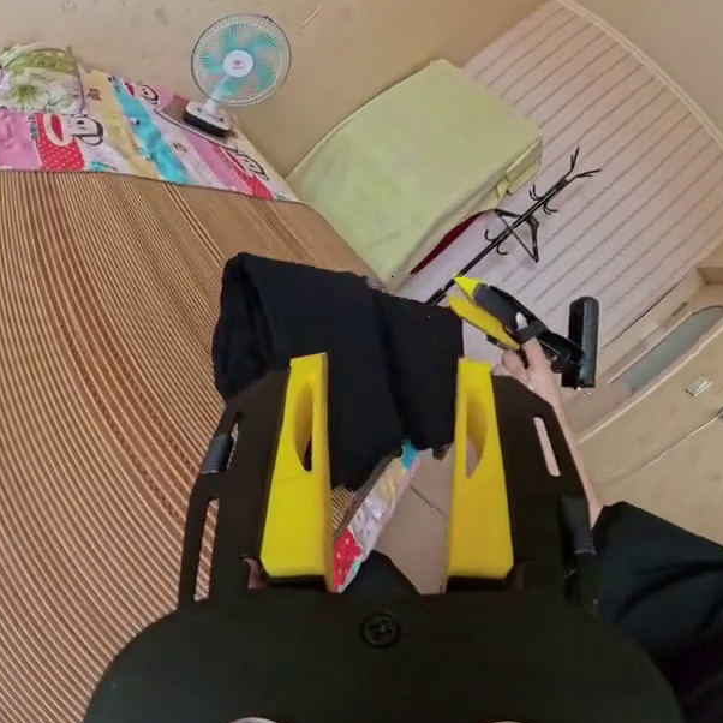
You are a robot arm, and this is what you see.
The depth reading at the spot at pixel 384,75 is 155 cm.
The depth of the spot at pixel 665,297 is 167 cm.
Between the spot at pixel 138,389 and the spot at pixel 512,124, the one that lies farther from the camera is the spot at pixel 512,124.
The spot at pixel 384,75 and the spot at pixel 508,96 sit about 86 cm from each other.
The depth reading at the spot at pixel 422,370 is 70 cm.
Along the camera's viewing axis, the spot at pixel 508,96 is 171 cm out.
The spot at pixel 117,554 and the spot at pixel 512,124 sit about 228 cm from each other.
